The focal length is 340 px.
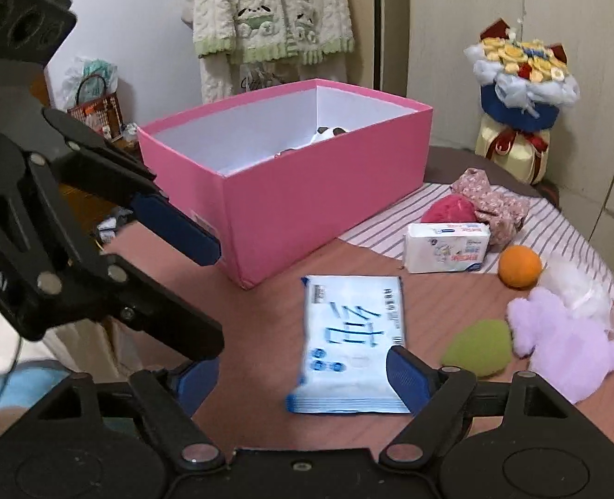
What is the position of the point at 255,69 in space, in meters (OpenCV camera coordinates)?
(-0.231, -0.842, 1.447)

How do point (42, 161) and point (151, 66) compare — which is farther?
point (151, 66)

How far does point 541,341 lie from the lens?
0.21m

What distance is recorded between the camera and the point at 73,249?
0.280 feet

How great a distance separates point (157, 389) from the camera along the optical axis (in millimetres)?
76

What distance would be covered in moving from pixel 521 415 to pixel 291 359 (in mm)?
194

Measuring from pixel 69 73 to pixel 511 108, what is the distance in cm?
152.2

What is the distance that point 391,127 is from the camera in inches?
12.90

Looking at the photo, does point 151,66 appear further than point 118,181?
Yes

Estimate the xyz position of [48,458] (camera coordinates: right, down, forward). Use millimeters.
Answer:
(-47, 37, 41)

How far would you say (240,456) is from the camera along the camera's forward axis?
0.176 feet

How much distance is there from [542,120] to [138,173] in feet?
2.56

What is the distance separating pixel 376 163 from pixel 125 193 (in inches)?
9.69

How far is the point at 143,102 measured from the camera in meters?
1.37

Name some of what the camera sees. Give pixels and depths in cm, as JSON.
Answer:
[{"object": "flower bouquet", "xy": [524, 82], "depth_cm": 54.5}, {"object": "cardigan", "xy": [272, 17], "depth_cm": 91.2}]

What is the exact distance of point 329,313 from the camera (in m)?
0.25

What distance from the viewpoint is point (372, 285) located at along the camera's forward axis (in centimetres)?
26.5

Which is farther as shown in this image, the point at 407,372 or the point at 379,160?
the point at 379,160
